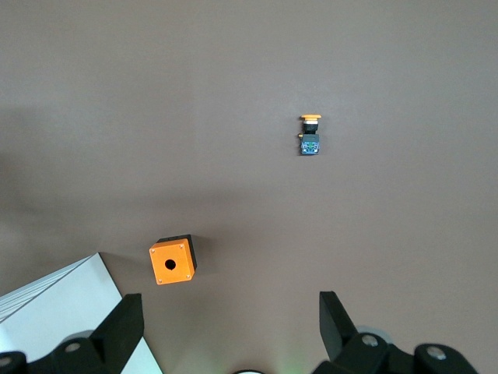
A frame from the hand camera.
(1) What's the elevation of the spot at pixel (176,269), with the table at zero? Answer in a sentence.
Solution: Its height is 0.061 meters.
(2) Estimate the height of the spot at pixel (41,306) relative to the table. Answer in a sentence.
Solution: It's 0.204 meters up.
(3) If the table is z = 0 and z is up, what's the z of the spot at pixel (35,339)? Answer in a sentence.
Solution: Its height is 0.241 meters.
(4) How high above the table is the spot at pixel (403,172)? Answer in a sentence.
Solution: Its height is 0.000 meters.
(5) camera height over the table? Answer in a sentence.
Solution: The camera is at 0.625 meters.
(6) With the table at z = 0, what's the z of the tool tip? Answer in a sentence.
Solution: I'd estimate 0.473 meters.
